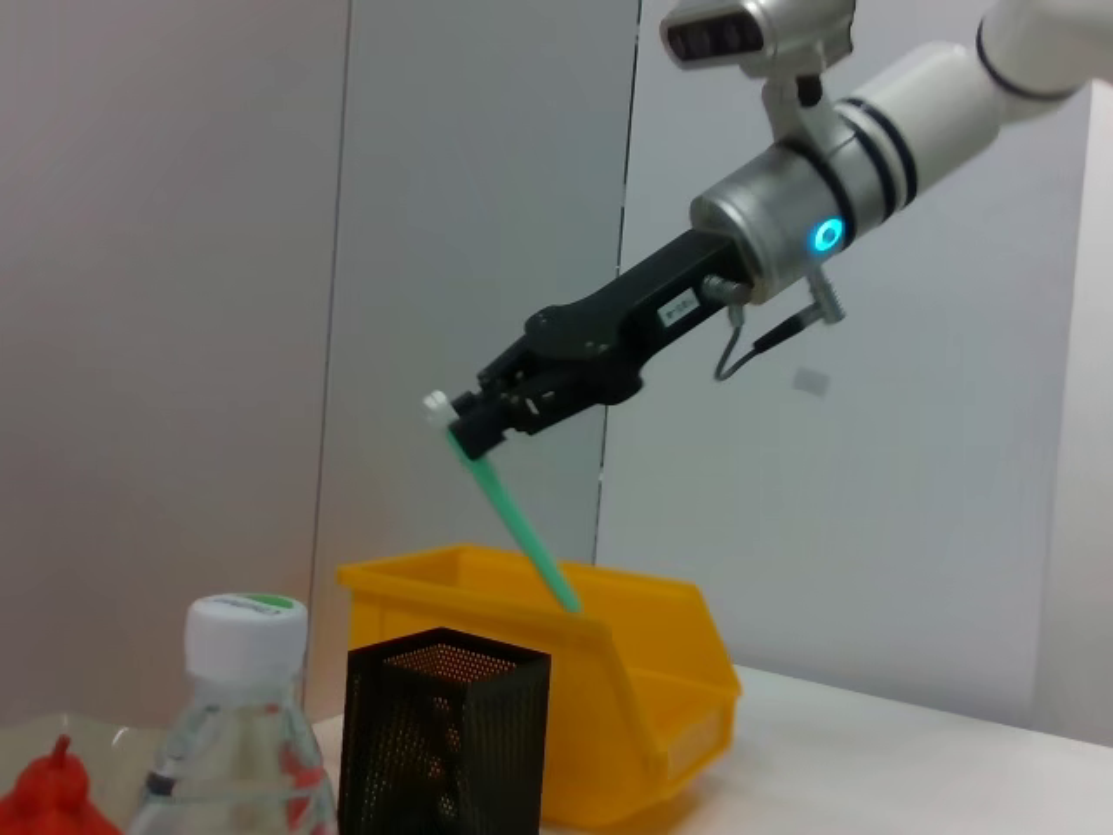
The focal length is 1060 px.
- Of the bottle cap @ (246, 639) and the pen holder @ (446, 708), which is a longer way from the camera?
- Comparing the bottle cap @ (246, 639) with the pen holder @ (446, 708), the object at greater depth is the pen holder.
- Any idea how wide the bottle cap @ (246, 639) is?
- From the image, the width of the bottle cap @ (246, 639) is estimated at 32 mm.
